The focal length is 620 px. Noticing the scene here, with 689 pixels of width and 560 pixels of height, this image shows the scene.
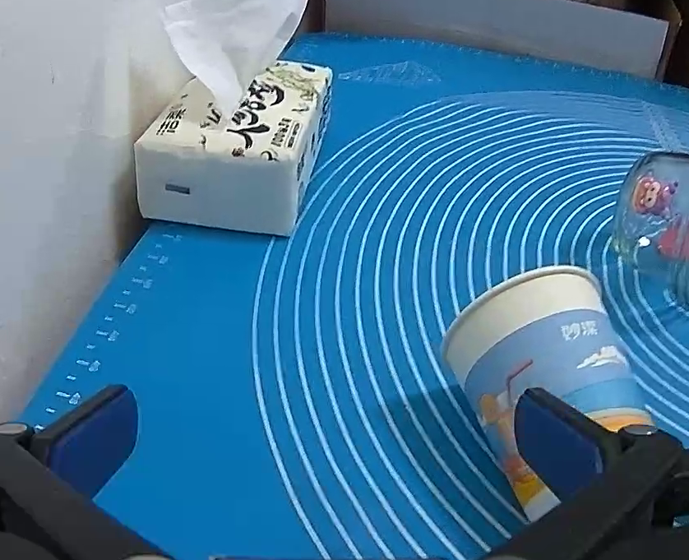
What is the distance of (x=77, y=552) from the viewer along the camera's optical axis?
6.4cm

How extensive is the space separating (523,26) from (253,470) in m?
0.520

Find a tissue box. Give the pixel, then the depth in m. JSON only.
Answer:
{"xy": [238, 159], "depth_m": 0.309}

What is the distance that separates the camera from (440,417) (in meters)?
0.252

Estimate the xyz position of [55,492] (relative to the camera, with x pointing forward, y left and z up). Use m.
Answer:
(0.076, 0.040, -0.031)

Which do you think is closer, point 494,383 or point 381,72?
point 494,383

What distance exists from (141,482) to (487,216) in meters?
0.249

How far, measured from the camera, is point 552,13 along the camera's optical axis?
551 millimetres

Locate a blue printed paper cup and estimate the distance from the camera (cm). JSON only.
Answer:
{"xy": [550, 360], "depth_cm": 20.5}

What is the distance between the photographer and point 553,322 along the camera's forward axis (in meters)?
0.211

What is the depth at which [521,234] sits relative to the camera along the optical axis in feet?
1.155

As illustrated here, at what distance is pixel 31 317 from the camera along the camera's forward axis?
0.876 feet

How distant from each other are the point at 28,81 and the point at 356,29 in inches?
18.23

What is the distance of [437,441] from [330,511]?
5.4 centimetres

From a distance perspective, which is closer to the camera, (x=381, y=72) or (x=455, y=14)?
(x=381, y=72)

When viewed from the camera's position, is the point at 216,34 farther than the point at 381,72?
No

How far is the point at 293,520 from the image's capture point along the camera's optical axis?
21.3 centimetres

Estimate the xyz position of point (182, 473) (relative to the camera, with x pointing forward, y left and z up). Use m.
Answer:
(0.225, 0.062, -0.076)

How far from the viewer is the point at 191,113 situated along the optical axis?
32.4 cm

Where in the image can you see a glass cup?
[682,224]
